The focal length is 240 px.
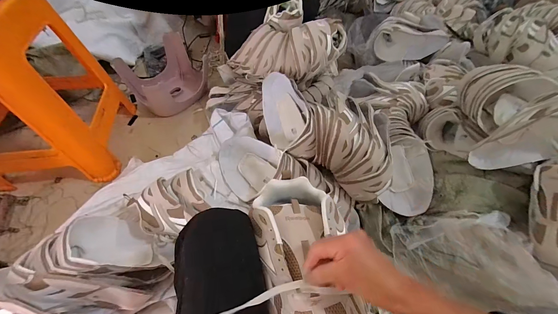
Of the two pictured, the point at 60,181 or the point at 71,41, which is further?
the point at 60,181

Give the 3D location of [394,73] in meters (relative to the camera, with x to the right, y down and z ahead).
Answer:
(0.431, -0.311, 0.914)

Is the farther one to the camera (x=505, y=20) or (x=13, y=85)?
(x=505, y=20)

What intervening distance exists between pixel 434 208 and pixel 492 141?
0.710 ft

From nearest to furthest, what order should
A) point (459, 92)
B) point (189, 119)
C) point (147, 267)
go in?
point (147, 267) → point (459, 92) → point (189, 119)

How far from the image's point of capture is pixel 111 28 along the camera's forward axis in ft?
3.362

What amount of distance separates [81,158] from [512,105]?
1.207 m

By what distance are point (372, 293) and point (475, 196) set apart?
23.08 inches

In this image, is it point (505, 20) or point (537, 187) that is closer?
point (537, 187)

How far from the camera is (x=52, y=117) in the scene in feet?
2.082

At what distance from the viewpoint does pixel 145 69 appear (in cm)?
112.9

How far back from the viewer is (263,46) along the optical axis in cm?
74.0

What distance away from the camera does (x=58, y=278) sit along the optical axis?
43.4 centimetres

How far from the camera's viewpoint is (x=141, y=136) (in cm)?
94.3

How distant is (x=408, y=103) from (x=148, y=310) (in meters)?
0.895

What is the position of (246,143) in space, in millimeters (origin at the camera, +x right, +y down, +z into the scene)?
(-106, -45, 793)

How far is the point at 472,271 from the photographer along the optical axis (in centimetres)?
59.5

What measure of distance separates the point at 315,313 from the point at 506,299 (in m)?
0.573

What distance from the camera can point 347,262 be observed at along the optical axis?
0.843 ft

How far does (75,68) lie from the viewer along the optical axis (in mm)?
953

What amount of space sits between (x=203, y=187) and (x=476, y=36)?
1.100m

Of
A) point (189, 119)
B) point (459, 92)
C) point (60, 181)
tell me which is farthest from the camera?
point (189, 119)

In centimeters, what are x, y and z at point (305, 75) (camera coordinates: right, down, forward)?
(7.9, -24.9, 74.4)
